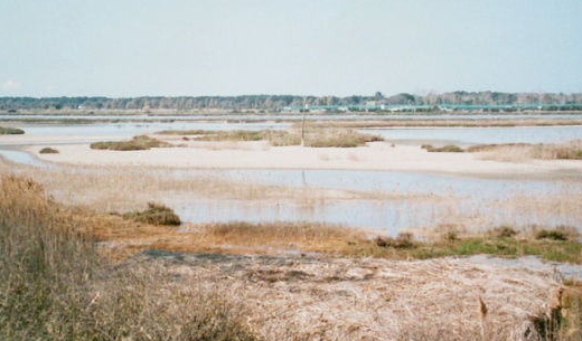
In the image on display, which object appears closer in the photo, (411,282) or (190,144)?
(411,282)

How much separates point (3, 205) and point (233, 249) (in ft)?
17.9

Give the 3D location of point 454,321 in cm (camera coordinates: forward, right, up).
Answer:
(703, 176, -162)

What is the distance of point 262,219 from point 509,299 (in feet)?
44.0

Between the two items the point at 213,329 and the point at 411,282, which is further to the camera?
the point at 411,282

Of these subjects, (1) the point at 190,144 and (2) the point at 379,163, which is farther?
(1) the point at 190,144

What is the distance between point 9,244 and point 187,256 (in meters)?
2.74

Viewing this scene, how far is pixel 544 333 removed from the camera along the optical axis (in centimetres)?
732

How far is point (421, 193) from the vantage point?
26.1 meters

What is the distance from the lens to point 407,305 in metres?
7.47

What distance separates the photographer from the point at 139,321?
6.12 meters

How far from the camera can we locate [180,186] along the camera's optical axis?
28.3 m

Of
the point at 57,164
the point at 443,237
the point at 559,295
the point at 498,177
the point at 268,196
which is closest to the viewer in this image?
the point at 559,295

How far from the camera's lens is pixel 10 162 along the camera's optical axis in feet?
123

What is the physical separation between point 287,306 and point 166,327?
5.88ft

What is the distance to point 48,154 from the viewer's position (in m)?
43.7

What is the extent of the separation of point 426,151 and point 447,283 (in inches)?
1521

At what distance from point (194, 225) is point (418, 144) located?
121ft

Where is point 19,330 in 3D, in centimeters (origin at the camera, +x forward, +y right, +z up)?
(595, -245, -145)

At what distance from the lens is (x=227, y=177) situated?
31.5 meters

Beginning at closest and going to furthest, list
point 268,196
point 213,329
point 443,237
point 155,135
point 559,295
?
1. point 213,329
2. point 559,295
3. point 443,237
4. point 268,196
5. point 155,135

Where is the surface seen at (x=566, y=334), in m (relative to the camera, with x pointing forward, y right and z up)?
(6.59, 2.78, -1.66)

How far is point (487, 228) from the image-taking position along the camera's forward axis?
1866 cm
